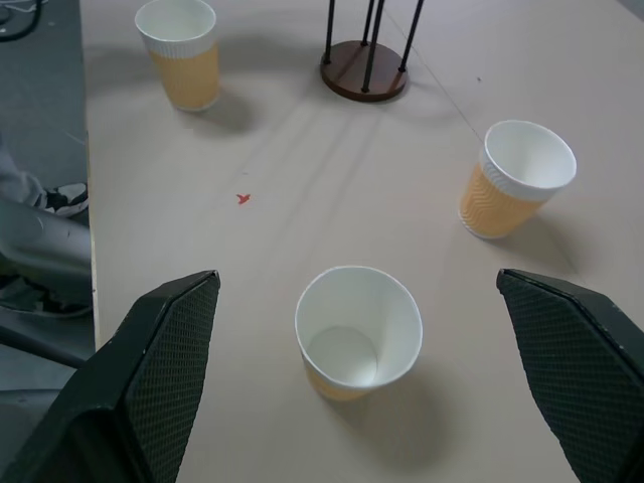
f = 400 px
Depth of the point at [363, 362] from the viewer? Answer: 29.2 cm
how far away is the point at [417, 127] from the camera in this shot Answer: 43.1 cm
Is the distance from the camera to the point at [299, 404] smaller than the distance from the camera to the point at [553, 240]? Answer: yes
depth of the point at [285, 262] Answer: 33.0 cm
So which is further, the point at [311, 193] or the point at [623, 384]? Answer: the point at [311, 193]
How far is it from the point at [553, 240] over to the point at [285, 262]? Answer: 25.0 cm
